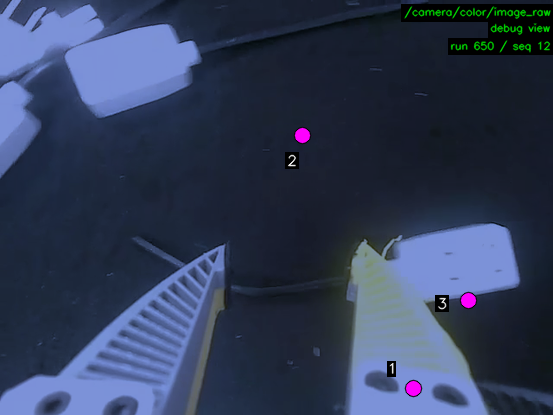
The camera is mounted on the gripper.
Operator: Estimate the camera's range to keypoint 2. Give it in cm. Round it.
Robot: 21
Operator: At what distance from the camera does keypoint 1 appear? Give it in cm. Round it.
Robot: 7
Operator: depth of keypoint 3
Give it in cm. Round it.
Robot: 20
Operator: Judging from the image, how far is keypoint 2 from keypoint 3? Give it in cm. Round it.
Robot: 12
